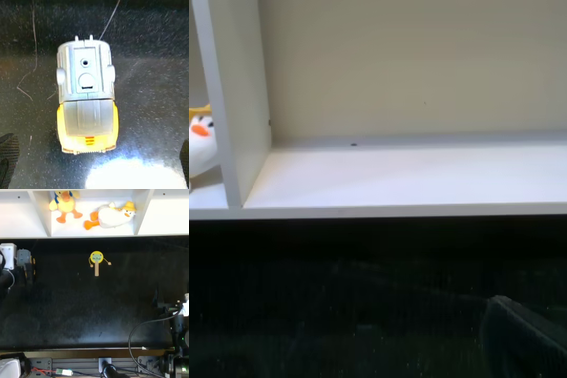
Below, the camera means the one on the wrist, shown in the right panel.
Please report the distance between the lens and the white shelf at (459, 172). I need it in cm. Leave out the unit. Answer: 39.0
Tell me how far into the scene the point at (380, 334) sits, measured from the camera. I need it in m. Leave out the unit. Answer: 0.286
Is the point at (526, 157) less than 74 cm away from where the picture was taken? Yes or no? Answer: Yes
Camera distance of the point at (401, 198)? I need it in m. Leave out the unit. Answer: 0.335
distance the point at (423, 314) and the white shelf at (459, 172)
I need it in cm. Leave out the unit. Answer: 15.9
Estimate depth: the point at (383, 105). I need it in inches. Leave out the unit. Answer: 18.5
